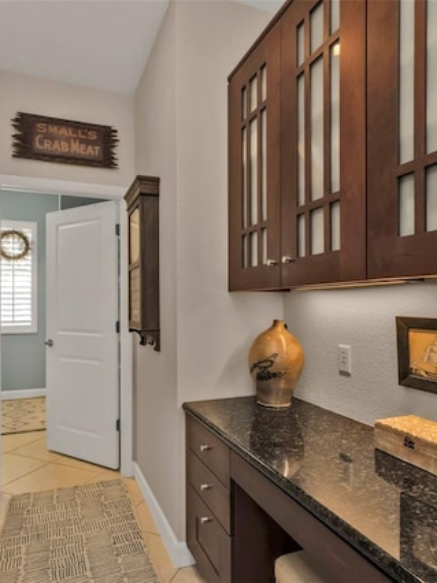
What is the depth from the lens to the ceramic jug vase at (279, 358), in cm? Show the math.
Opposite edges: (283, 321), (260, 405)
Actual size parallel to the image plane ~ 38.9 cm
Size in pixels = sqrt((283 - 260)**2 + (405 - 321)**2) = 87 px
Focal length ~ 410 px
Distance = focal length * actual size / size in pixels = 410 * 38.9 / 87 = 183.3 cm
